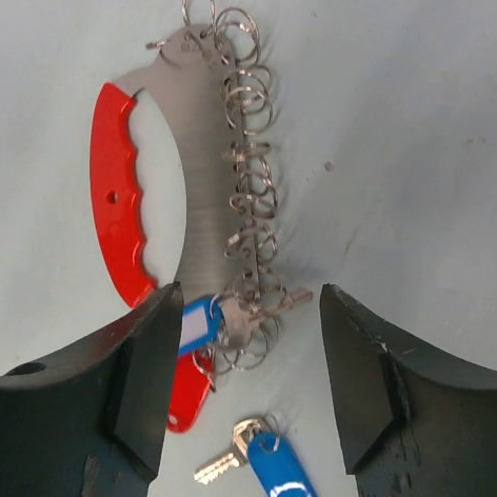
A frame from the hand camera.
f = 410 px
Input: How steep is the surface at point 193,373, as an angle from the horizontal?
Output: 6 deg.
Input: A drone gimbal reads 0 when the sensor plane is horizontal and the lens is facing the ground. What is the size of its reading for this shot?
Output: 20 deg.
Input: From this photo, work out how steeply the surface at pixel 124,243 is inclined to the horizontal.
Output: 1 deg.
